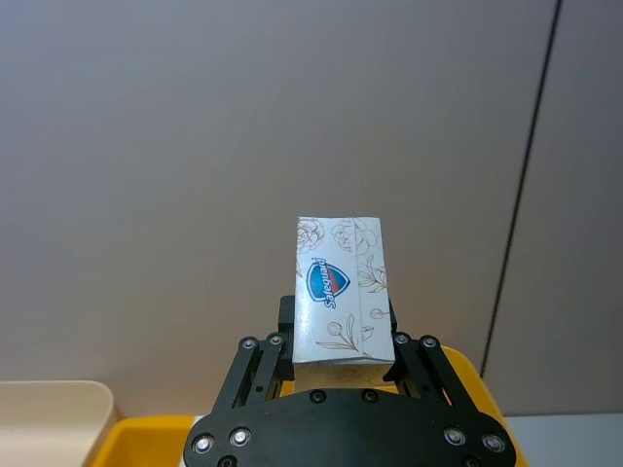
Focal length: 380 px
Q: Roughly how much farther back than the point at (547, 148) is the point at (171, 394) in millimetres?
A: 125 millimetres
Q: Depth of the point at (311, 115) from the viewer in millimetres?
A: 323 millimetres
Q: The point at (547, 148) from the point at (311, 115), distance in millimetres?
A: 211 millimetres
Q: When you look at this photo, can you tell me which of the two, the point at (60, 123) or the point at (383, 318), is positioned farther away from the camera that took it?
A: The point at (60, 123)
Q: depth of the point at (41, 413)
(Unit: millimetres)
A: 460 millimetres
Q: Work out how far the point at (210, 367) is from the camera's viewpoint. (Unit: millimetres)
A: 442 millimetres
